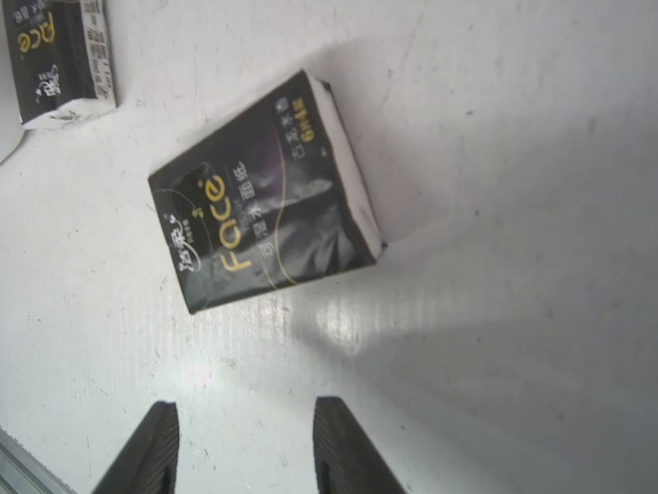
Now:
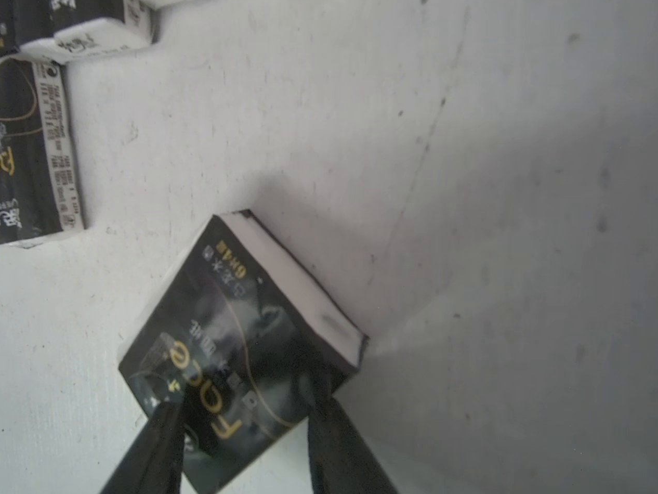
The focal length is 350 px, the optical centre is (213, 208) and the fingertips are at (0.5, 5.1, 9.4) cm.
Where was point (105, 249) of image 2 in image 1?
[135, 123]
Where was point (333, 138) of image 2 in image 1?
out of view
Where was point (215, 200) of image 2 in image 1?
[239, 50]
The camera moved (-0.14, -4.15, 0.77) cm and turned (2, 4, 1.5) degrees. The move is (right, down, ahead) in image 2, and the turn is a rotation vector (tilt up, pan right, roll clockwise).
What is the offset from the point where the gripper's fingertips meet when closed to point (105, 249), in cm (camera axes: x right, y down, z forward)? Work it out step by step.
Match in image 1: (135, 123)
Lens distortion: small
Corrected for the turn = (135, 123) rotated by (-2, -4, -1.5) degrees = (108, 137)
Shift in y = 137 - 249 = -112 px
Pixels from centre = 137 - 208 = -71 px
Depth = (focal length * move down - pixels from centre * move ahead) / shift = (350 * (-4.15) - (-71) * 0.77) / (-112) = (-1452.5 - (-54.67)) / (-112) = -1397.83 / (-112) = 12.5 cm
Right of the camera = (x - centre x) * depth / focal length = (105 - 213) * 12.5 / 350 = -3.9 cm
Down from the camera = (y - centre y) * depth / focal length = (249 - 208) * 12.5 / 350 = 1.5 cm
From the fingertips = (right, down, depth) - fingertips = (-3.9, 1.5, 12.5) - (0.5, 5.1, 9.4) = (-4.4, -3.6, 3.1) cm
Between the fingers? no
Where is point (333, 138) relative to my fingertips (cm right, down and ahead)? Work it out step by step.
Match in image 1: out of view, so can't triangulate
Estimated depth: about 8.7 cm
Right of the camera = (x - centre x) * depth / focal length = (333 - 213) * 8.7 / 350 = 3.0 cm
Down from the camera = (y - centre y) * depth / focal length = (138 - 208) * 8.7 / 350 = -1.7 cm
From the fingertips = (right, down, depth) - fingertips = (3.0, -1.7, 8.7) - (0.5, 5.1, 9.4) = (2.5, -6.8, -0.7) cm
Between the fingers? no
